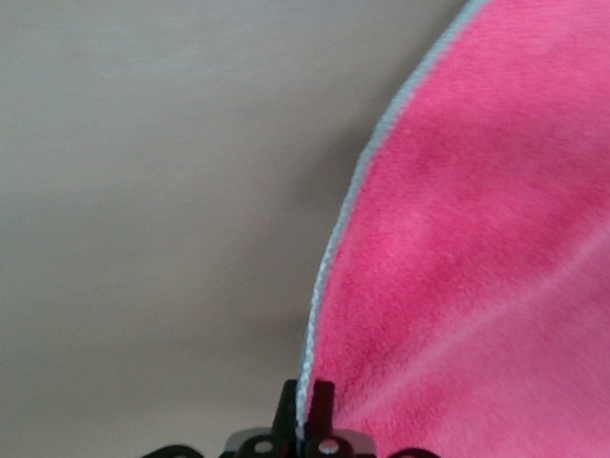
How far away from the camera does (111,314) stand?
0.779 feet

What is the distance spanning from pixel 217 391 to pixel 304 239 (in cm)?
9.1

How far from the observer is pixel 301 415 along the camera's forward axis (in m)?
0.135

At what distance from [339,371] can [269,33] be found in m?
0.133

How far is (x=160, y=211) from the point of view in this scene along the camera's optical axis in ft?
0.723

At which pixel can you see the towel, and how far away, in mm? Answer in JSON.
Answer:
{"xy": [542, 270], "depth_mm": 197}

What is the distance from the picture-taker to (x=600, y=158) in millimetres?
190

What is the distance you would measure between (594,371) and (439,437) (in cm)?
7.9

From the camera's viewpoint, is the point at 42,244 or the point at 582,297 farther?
the point at 42,244

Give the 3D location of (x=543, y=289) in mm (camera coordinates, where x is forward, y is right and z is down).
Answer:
(199, 101, 26)

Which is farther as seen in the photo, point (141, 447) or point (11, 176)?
point (141, 447)

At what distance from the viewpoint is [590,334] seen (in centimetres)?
20.6

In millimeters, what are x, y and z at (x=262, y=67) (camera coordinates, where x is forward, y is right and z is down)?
(198, -17, -65)

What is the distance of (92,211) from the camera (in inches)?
8.83

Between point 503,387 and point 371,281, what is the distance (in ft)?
0.269

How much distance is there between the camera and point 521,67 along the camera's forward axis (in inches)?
7.21

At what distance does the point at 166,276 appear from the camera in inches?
9.01

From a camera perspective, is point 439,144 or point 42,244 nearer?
point 439,144
